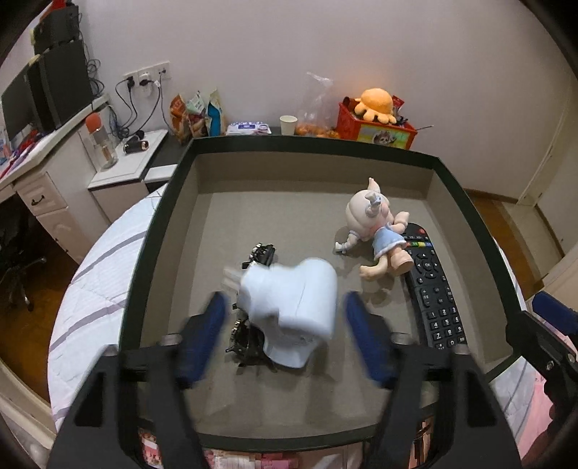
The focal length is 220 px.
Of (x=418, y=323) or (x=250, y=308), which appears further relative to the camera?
(x=418, y=323)

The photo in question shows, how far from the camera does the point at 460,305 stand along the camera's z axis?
15.8 cm

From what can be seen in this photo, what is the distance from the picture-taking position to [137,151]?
0.77 meters

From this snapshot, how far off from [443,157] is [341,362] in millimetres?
1606

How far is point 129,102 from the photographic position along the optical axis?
2.379 ft

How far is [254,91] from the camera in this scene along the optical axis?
32.66 inches

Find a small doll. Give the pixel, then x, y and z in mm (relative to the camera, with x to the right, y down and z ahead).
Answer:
(375,230), at (72, -5, 164)

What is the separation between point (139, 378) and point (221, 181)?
0.20 m

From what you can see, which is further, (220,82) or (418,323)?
(220,82)

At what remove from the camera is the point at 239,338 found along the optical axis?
0.419 feet

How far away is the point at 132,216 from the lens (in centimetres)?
20.6

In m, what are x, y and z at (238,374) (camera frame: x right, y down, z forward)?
(-0.030, 0.091, 0.125)

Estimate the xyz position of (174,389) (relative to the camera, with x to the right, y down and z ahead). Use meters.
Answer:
(-0.033, 0.046, 0.050)

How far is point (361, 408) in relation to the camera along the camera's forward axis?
0.11 metres

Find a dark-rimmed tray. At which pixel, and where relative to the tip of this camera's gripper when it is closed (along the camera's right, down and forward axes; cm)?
[310, 144], offset (2.7, -12.7, 7.5)

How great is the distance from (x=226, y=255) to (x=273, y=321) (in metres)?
0.09

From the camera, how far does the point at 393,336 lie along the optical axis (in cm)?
7.3

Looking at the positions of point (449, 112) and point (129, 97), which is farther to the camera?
point (449, 112)

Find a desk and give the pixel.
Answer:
(43, 173)

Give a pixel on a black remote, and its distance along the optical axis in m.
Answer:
[433,296], 0.147 m

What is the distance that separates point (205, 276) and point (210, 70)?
37.88 inches
